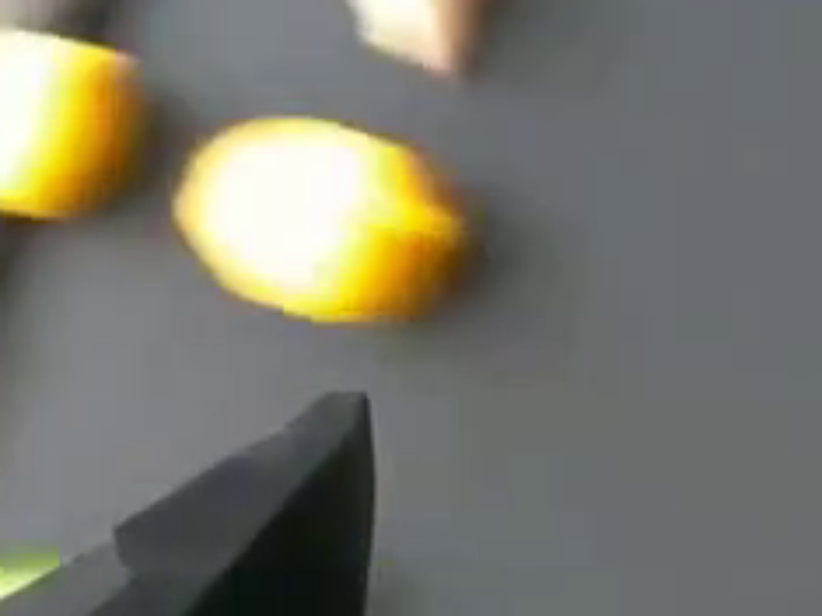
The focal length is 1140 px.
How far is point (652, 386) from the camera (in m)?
0.272
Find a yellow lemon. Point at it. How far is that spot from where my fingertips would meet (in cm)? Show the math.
Where the fingertips would meet: pixel (622, 455), depth ~ 11.0 cm
Yellow lemon: pixel (323, 229), depth ~ 29.0 cm
Ahead = object depth - fingertip depth = 29.0 - 11.0 = 18.0 cm
Right of the fingertips ~ -5.9 cm
Down from the fingertips ~ -2.6 cm
Straight-line distance = sqrt(ahead**2 + right**2 + down**2) = sqrt(18.0**2 + (-5.9)**2 + (-2.6)**2) = 19.1 cm
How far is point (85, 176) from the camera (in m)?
0.396
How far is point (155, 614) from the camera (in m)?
0.065
